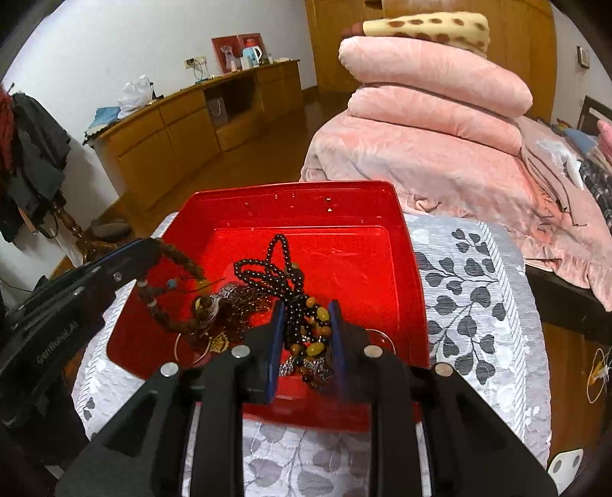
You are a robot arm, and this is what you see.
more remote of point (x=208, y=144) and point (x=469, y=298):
point (x=208, y=144)
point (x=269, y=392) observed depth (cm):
6.7
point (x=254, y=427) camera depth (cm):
15.1
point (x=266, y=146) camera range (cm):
171.2
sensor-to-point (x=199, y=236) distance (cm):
29.0
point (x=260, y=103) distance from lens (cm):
182.4
